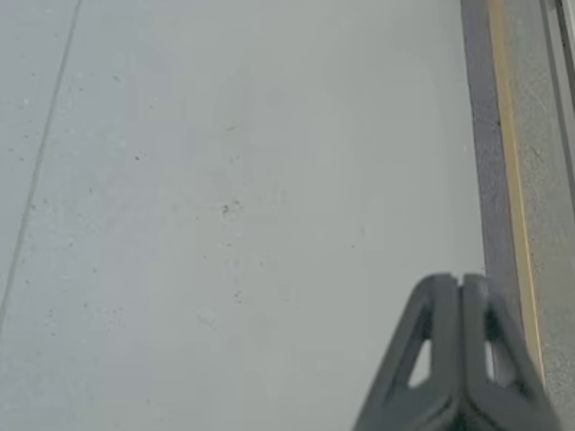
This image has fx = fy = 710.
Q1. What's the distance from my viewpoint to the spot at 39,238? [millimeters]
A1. Roughly 753 millimeters from the viewpoint.

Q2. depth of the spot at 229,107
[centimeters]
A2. About 100.9 centimeters from the camera.

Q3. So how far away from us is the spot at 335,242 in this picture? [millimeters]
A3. 1088 millimeters, roughly.

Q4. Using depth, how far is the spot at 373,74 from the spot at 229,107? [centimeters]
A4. Estimated: 42.2 centimeters.

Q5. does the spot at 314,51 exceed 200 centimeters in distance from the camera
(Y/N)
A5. N

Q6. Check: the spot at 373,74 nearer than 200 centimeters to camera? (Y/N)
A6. Y

